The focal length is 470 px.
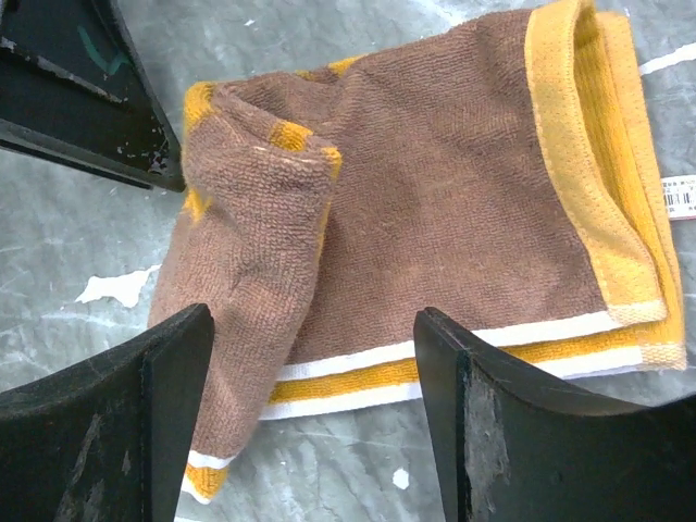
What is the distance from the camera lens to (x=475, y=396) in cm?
8.5

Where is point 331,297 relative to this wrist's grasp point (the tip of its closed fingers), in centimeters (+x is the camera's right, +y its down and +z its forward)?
(0.5, -0.4, 3.0)

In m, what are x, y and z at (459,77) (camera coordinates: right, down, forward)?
(0.041, -0.067, 0.174)

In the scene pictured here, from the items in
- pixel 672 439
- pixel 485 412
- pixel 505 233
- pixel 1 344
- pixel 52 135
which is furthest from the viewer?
pixel 1 344

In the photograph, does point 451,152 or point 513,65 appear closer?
point 513,65

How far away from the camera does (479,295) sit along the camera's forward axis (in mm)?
168

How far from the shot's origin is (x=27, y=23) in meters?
0.134

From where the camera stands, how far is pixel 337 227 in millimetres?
180

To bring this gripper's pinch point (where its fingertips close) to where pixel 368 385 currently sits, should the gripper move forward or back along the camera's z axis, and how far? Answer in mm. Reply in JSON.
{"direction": "forward", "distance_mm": 29}

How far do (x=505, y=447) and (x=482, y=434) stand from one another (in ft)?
0.033

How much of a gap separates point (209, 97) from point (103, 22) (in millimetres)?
42

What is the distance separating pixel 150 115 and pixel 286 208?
7.6 cm

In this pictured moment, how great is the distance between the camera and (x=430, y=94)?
178mm

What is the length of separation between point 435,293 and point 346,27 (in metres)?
0.124

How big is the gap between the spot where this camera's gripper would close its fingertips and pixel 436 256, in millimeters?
54

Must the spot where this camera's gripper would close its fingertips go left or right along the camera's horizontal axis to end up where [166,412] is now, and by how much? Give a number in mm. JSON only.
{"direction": "left", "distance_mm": 31}

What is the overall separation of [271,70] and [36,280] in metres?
0.153

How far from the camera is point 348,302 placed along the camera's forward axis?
17.8 cm

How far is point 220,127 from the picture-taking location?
0.461 ft

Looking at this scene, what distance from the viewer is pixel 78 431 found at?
0.070 meters

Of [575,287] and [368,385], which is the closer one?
[575,287]

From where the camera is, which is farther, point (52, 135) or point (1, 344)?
point (1, 344)

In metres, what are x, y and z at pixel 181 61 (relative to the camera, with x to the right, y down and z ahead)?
(-0.080, -0.095, 0.221)

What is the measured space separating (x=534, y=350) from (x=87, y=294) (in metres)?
0.196

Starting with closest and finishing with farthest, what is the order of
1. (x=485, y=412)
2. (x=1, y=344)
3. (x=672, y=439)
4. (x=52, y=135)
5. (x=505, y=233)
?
(x=672, y=439) → (x=485, y=412) → (x=52, y=135) → (x=505, y=233) → (x=1, y=344)

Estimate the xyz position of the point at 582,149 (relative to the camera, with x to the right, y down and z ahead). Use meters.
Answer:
(0.069, -0.033, 0.141)

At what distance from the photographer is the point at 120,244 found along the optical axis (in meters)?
0.217
